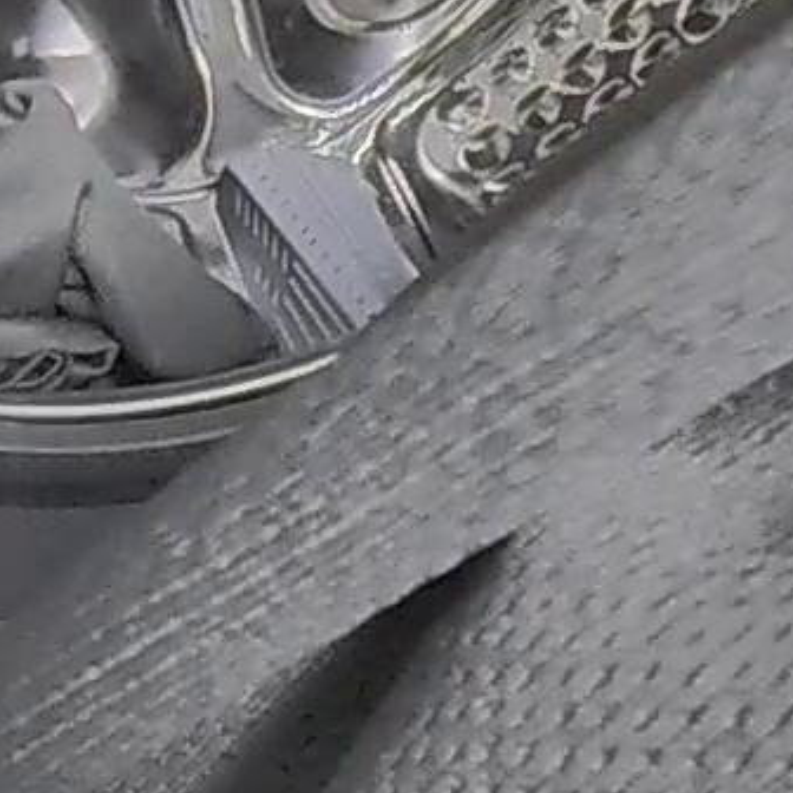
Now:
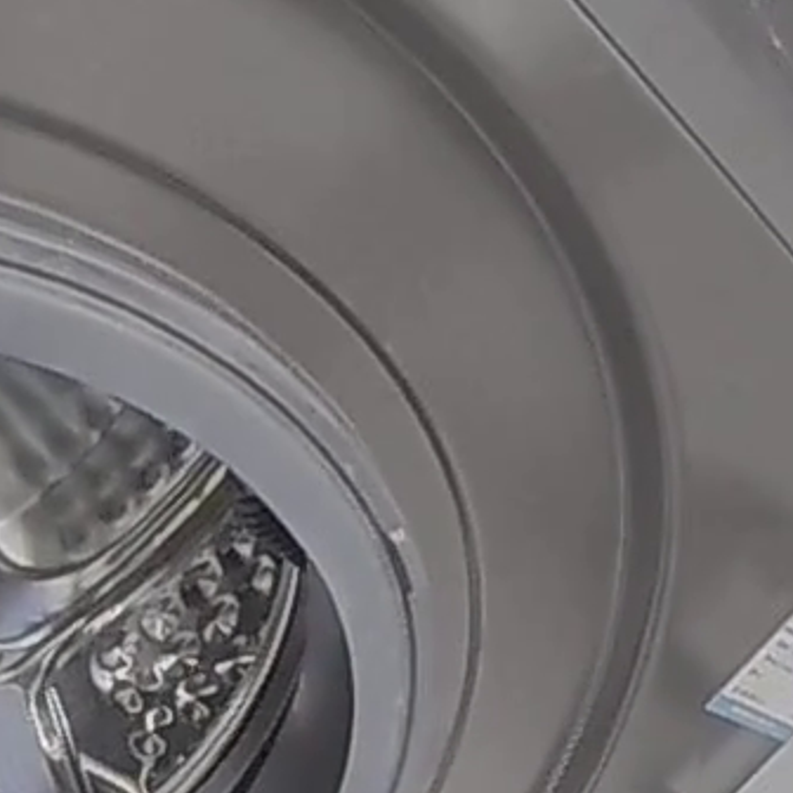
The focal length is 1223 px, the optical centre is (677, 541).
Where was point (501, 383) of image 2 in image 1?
out of view
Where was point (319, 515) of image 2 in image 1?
out of view
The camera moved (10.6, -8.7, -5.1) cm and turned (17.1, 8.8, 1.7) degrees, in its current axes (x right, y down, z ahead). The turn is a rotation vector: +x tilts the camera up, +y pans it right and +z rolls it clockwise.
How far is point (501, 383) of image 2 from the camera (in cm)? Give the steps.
Same point in image 1: out of view, so can't triangulate
Depth by eye ≈ 27.8 cm
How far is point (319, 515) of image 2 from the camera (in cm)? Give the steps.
Same point in image 1: out of view, so can't triangulate
Depth by eye ≈ 26.0 cm
